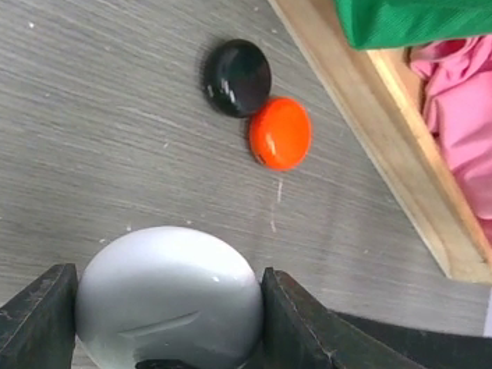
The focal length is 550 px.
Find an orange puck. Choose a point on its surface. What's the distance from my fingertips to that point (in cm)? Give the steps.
Where the fingertips would meet: at (163, 283), depth ≈ 14.9 cm
Orange puck: at (280, 127), depth ≈ 36.1 cm
Forward = object depth − fingertip depth = 36.1 − 14.9 = 21.2 cm
Right of the fingertips ≈ 7.4 cm
Down from the fingertips ≈ -7.9 cm
Straight-line distance = √(forward² + right² + down²) = √(21.2² + 7.4² + (-7.9)²) = 23.8 cm
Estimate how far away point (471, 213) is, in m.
0.463
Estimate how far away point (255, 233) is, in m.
0.382
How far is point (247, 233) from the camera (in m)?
0.377
